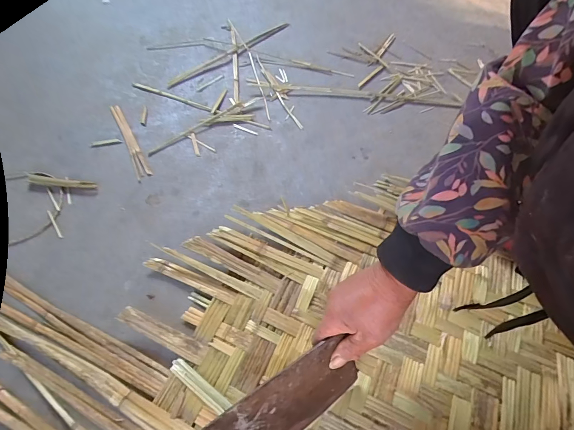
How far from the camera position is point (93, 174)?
625 mm

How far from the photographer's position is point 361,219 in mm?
542

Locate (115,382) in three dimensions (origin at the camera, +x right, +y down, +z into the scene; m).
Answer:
(-0.206, 0.201, 0.398)

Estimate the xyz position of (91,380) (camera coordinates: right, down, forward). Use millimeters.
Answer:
(-233, 197, 394)

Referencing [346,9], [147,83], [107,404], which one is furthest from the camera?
[346,9]

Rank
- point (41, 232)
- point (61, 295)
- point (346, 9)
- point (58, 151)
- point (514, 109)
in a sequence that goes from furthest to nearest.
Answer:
point (346, 9)
point (58, 151)
point (41, 232)
point (61, 295)
point (514, 109)

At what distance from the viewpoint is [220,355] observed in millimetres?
427

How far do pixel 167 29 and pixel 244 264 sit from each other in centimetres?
81.4

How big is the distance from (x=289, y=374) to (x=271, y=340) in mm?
109

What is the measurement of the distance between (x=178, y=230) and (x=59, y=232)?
19.2 centimetres

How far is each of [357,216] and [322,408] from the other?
0.28 m

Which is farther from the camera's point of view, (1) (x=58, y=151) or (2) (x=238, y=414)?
(1) (x=58, y=151)

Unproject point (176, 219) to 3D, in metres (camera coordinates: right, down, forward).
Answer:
(-0.190, 0.007, 0.570)

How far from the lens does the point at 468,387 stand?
400 mm

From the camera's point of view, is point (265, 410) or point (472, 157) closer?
point (472, 157)

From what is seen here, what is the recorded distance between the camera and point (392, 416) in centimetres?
38.5

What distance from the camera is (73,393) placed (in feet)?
1.24

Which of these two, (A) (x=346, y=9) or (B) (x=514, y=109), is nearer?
(B) (x=514, y=109)

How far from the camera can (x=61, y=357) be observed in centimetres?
41.1

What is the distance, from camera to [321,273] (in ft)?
1.61

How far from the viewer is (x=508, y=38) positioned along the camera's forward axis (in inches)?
32.73

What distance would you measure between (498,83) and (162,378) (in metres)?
0.47

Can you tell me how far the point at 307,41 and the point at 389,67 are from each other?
0.733ft
